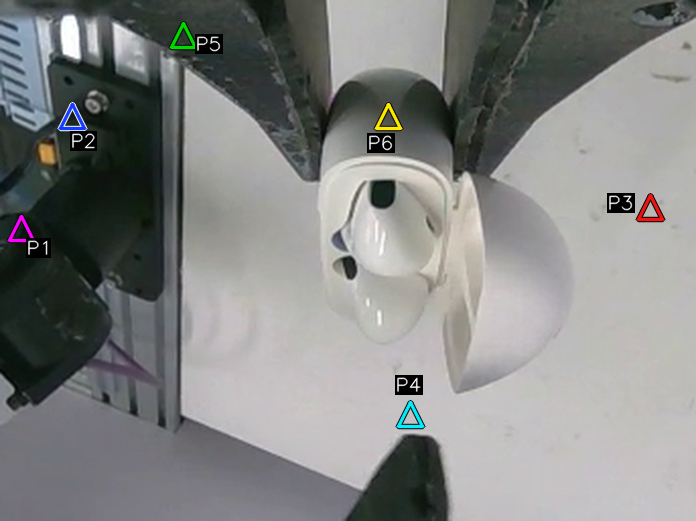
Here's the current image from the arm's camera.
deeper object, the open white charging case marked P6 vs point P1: point P1
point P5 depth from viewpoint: 81 millimetres
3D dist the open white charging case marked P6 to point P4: 504 millimetres
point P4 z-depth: 600 millimetres
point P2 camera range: 491 millimetres
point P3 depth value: 391 millimetres
